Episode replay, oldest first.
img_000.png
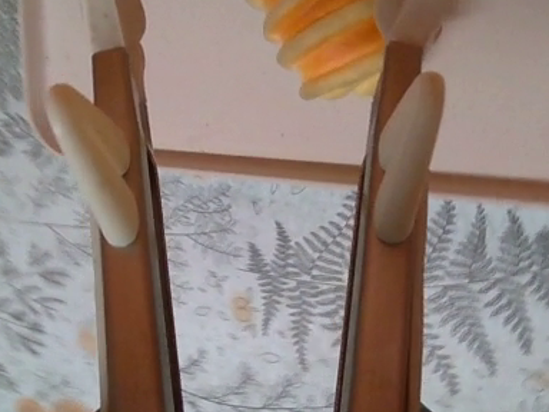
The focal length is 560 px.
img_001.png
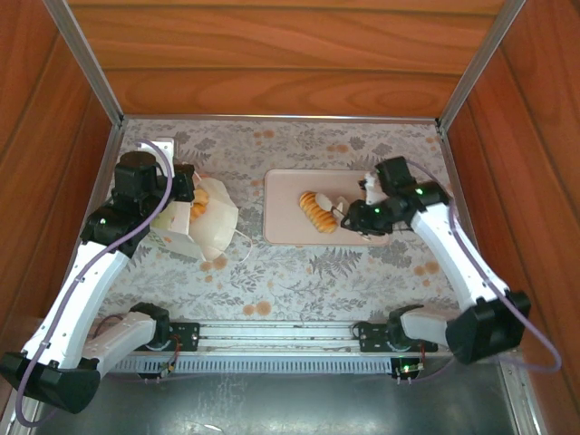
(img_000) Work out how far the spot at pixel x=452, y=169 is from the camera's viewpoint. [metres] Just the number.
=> 0.233
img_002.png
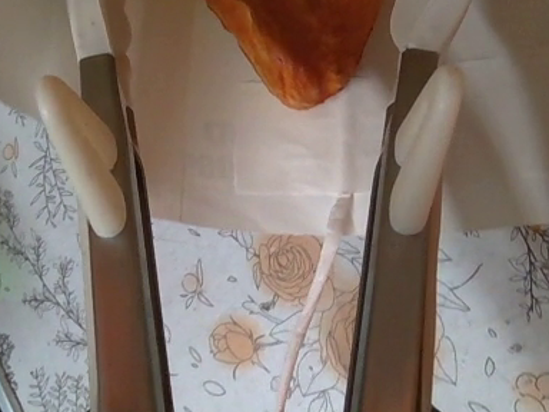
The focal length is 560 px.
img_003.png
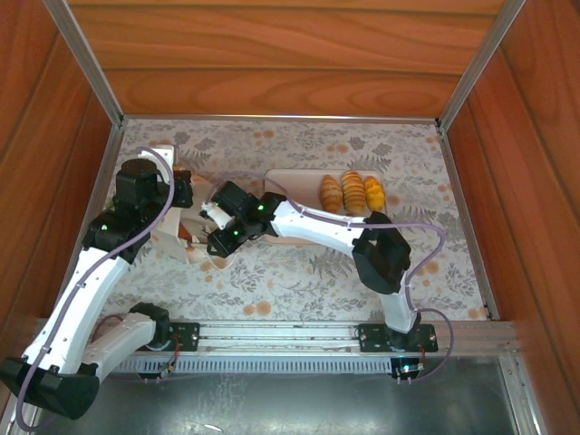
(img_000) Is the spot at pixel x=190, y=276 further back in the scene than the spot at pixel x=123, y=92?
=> yes
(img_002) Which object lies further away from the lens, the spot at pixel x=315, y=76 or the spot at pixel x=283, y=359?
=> spot at pixel x=283, y=359
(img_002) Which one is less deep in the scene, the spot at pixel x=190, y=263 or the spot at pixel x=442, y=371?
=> spot at pixel x=442, y=371
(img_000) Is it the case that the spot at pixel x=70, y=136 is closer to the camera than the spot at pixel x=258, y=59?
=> yes
